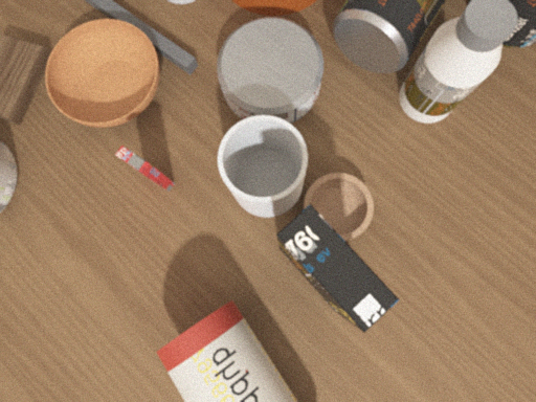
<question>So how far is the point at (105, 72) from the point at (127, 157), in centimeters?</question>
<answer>12.5 centimeters</answer>
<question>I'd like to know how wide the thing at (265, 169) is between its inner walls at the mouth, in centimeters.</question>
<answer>5.3 centimeters</answer>
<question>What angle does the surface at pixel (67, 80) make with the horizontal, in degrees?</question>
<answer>41°</answer>
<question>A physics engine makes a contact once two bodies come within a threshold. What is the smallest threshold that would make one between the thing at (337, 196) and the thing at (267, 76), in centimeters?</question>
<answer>5.5 centimeters</answer>
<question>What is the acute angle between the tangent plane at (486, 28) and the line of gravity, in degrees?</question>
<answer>90°</answer>
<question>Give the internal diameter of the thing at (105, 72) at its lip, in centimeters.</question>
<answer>9.1 centimeters</answer>
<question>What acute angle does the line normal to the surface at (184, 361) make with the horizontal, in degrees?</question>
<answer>70°</answer>
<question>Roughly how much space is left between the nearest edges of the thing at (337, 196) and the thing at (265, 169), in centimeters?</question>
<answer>0.5 centimeters</answer>
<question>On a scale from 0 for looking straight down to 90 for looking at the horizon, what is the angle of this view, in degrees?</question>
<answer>11°</answer>
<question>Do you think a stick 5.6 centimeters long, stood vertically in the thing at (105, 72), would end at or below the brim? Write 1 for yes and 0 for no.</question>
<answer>0</answer>
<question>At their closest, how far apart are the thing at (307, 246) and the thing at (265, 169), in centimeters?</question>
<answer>1.9 centimeters</answer>
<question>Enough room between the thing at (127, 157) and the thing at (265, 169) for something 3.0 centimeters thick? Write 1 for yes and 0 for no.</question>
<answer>1</answer>
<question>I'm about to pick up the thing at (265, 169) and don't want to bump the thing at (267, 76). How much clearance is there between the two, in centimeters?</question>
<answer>1.7 centimeters</answer>
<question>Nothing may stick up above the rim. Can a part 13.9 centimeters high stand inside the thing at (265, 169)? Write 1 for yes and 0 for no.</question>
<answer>0</answer>
